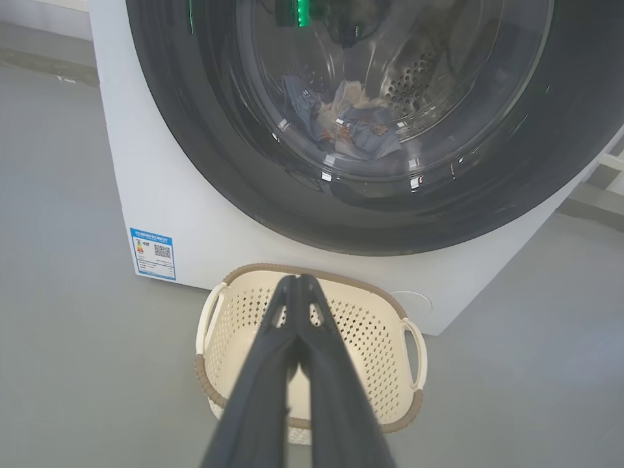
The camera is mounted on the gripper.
Can you tell how far point (195,41) is from the camera? [cm] Just the number.
28.4
In this photo, does point (429,190) lie less than 70 centimeters from the point the shot was taken from?
Yep.
Work out how far point (98,187) is from the camera's viewpoint. [cm] Just the number.
64.8
farther from camera: point (334,101) than point (509,210)?
Yep.
Compare point (533,393) with point (510,94): which one is closer to the camera?
point (510,94)
